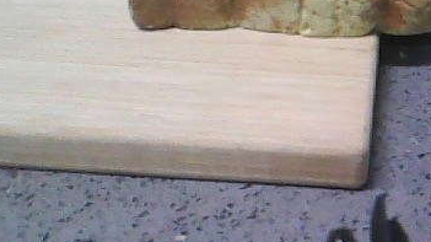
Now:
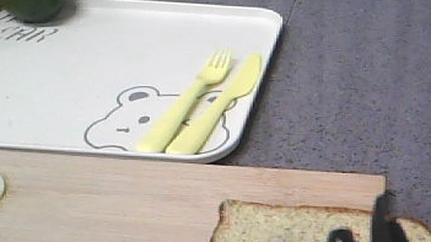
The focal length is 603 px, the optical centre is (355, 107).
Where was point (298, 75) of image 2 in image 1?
out of view
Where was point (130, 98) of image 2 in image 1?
out of view
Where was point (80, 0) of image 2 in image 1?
out of view
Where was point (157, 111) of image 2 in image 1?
out of view
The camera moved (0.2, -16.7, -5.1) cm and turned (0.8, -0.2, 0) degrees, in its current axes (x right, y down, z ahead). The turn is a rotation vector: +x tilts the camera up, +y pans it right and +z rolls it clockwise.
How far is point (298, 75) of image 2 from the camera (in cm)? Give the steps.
Same point in image 1: out of view, so can't triangulate
Estimated depth ~ 58.3 cm
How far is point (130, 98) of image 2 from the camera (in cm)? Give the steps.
Same point in image 1: out of view, so can't triangulate
Estimated depth ~ 53.7 cm
